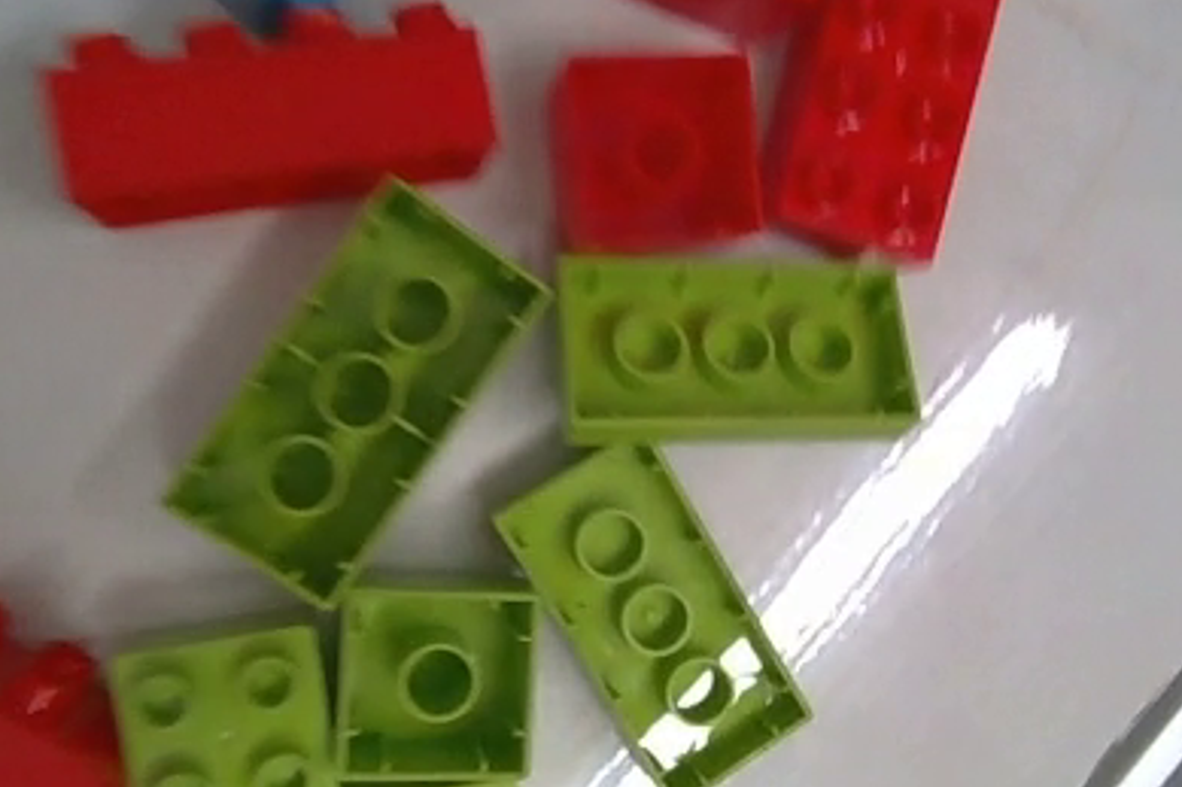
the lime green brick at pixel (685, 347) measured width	3.1 cm
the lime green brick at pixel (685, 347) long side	6.3 cm
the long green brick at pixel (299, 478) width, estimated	3.0 cm
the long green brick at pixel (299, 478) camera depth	19.1 cm
